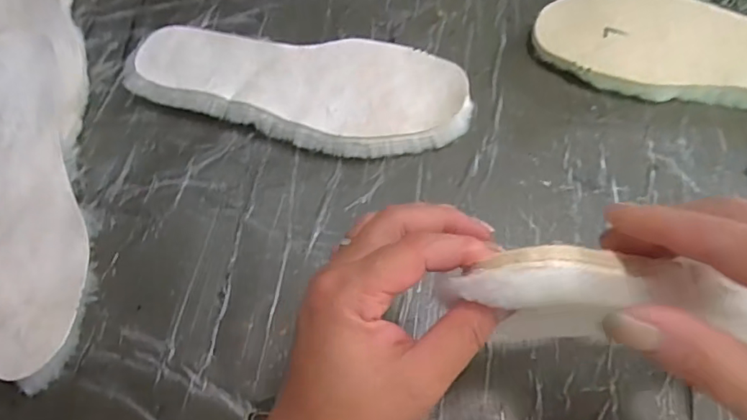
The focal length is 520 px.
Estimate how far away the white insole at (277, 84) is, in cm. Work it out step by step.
Edge pixels: (124, 81), (473, 105)
Actual size ≈ 29.8 cm
Size in the image = sqrt((473 - 124)^2 + (105 - 81)^2) = 350 px
Depth = focal length * actual size / size in the image = 520 * 29.8 / 350 = 44.3 cm
